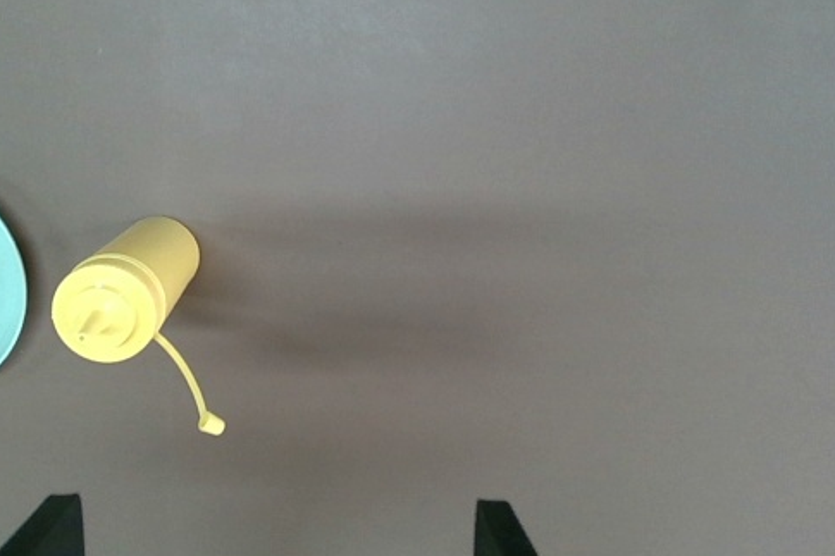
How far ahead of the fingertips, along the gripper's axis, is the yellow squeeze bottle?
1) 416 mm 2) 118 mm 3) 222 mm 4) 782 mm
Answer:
3
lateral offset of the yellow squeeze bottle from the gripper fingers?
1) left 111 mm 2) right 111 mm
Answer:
1
